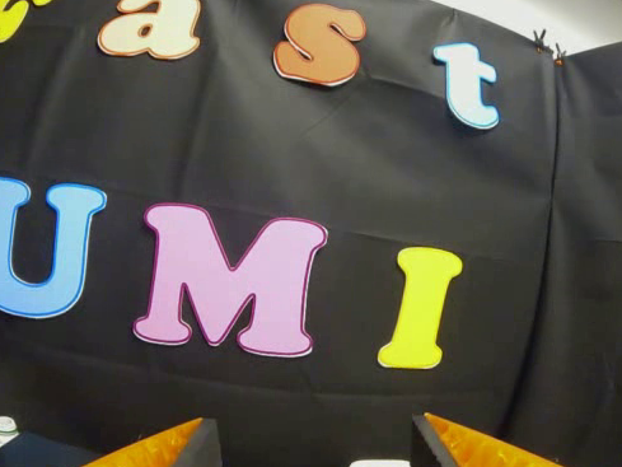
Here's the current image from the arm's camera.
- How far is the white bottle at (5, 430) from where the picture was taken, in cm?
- 58.3 cm
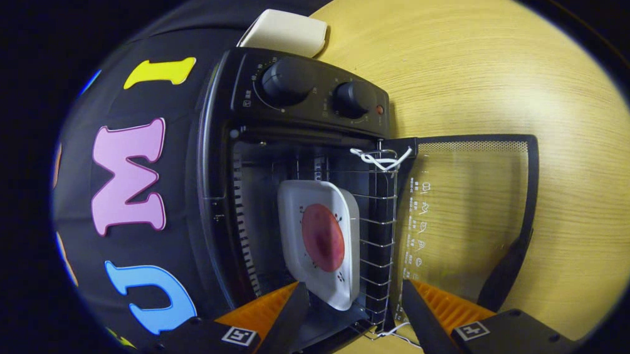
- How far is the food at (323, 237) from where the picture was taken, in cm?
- 20.9 cm
